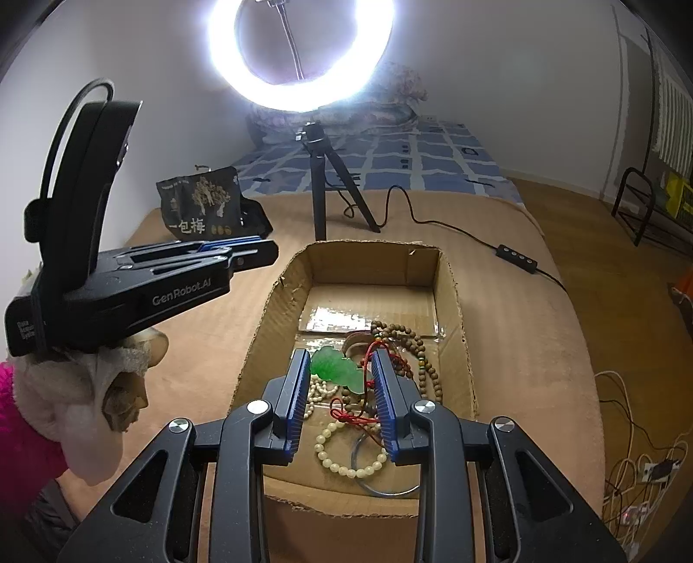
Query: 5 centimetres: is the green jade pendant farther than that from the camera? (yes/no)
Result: yes
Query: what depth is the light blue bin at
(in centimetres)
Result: light blue bin not visible
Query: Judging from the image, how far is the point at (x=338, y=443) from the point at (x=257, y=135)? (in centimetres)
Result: 125.2
